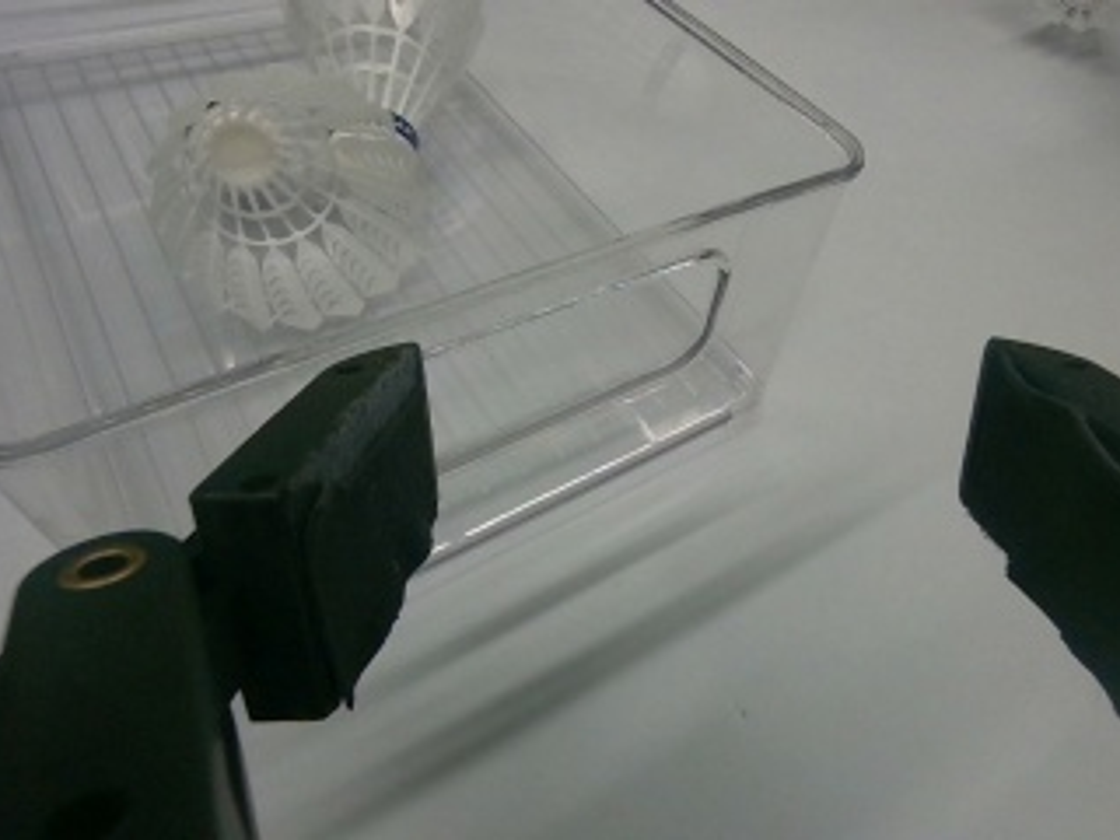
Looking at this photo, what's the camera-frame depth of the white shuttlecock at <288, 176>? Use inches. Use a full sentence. The white shuttlecock at <288, 176> sits 8.5 inches from the camera.
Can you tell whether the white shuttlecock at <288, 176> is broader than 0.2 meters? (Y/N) N
